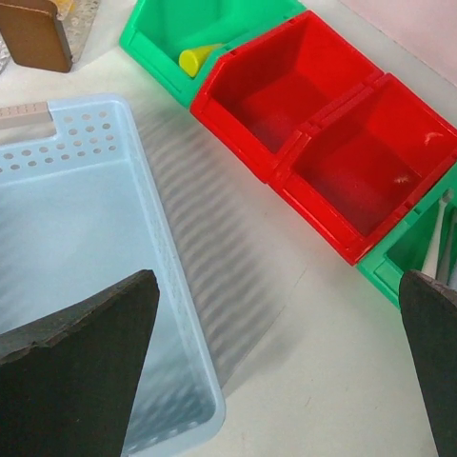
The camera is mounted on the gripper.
Lining my fingers up with the light blue basket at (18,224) takes a sideways move of 0.240 m to the left.
Along where the gripper points, the separation between its tips and the light blue basket is 0.161 m.
